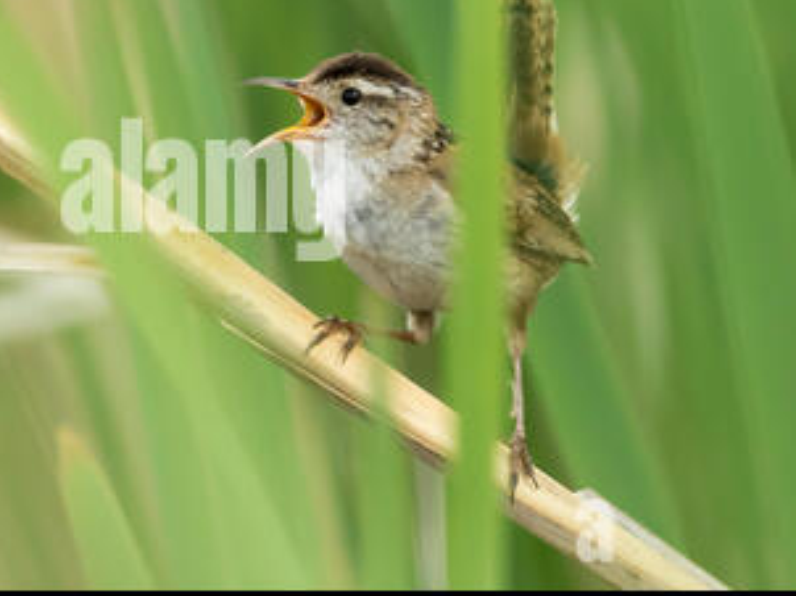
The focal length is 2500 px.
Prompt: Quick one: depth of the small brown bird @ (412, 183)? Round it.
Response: It's roughly 49 centimeters from the lens.

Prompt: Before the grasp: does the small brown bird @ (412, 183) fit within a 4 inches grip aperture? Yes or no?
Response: Yes

